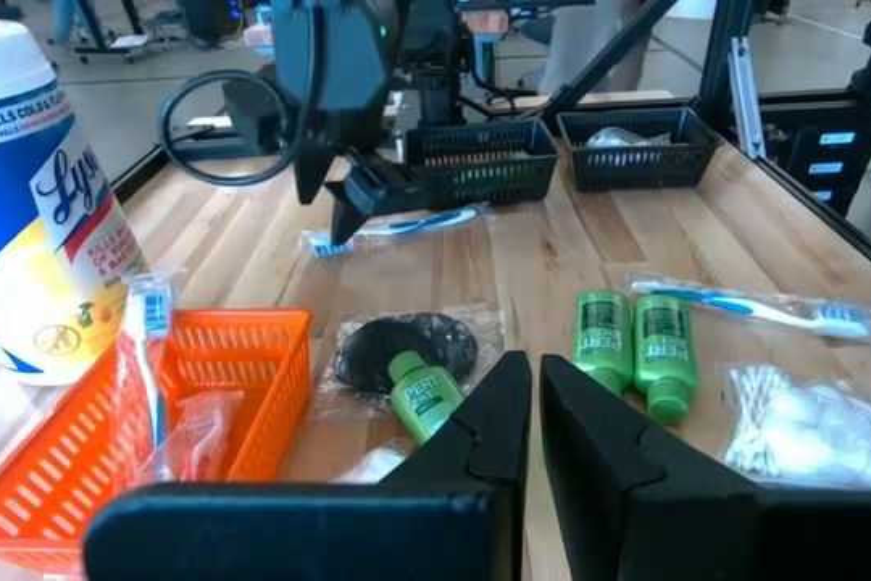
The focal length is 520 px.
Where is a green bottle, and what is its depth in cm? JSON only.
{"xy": [602, 357], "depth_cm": 32.9}
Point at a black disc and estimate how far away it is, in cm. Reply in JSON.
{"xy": [429, 333], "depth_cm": 36.5}
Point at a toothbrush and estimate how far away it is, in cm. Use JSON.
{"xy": [839, 320], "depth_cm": 35.7}
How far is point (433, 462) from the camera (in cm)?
6.3
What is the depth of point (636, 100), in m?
0.737
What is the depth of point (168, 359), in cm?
33.1
